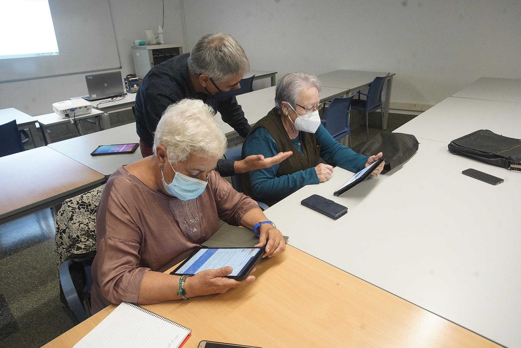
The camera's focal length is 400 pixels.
Determine the length of the laptop computer. (Unit: cm) Leave out the unit.
36.0
Seen from the camera, which is farther off, the black tablet at (222, 259) or the laptop computer?
laptop computer
Need depth of the blue surgical mask at (184, 186) from the camera. (Unit: cm) Leave out the unit.
106.9
